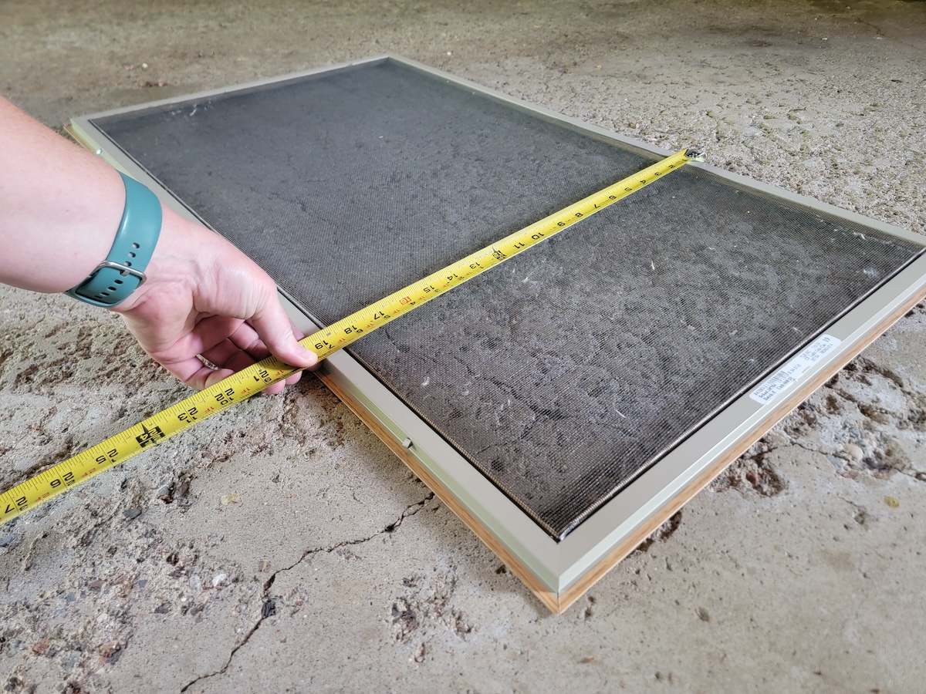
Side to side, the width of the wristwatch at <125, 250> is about 0.7 inches.
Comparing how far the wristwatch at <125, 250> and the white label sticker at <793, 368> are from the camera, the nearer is the wristwatch.
